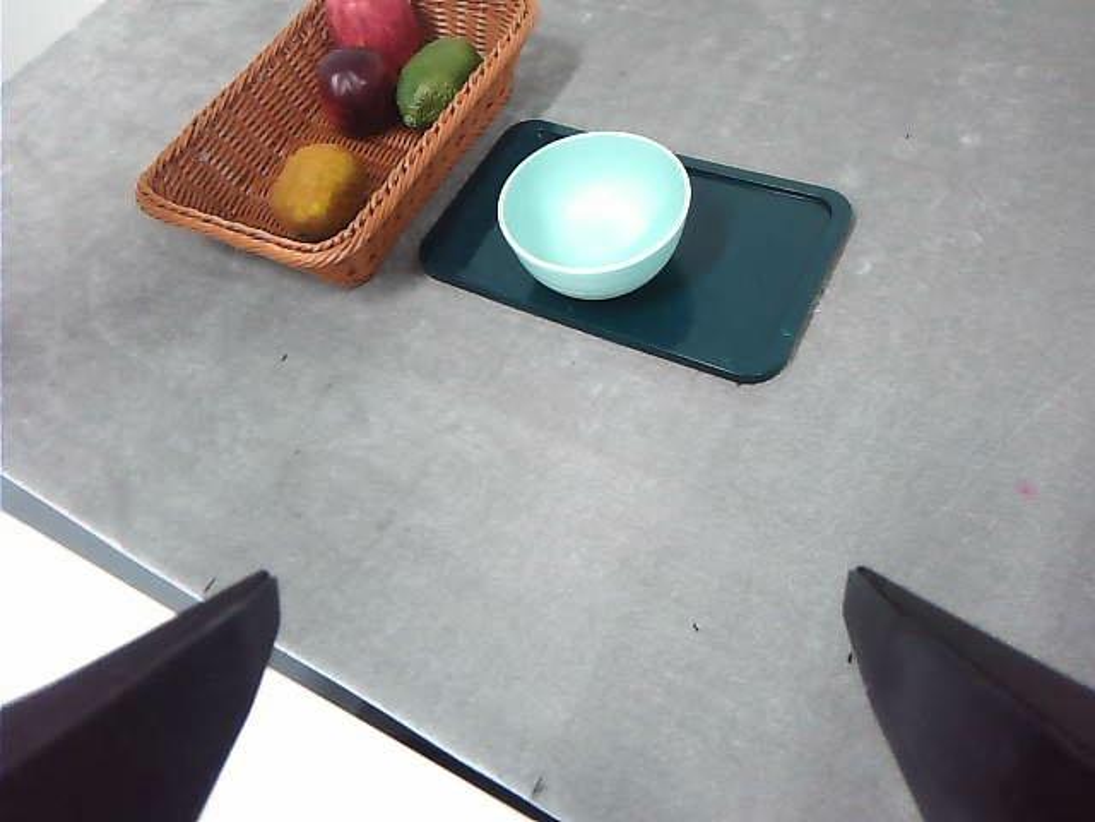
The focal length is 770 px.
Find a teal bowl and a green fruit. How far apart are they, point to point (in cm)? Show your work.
Teal bowl: at (594, 206), depth ≈ 52.7 cm
Green fruit: at (432, 77), depth ≈ 56.2 cm
Gap in the image plane ≈ 15.5 cm
Depth gap = 56.2 - 52.7 = 3.5 cm
Distance = √(gap in the image plane² + depth gap²) = √(15.5² + 3.5²) = 15.9 cm
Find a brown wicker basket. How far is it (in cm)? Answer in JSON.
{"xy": [211, 178], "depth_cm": 57.7}
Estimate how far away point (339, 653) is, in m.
0.411
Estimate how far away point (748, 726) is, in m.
0.365
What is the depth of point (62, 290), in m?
0.585
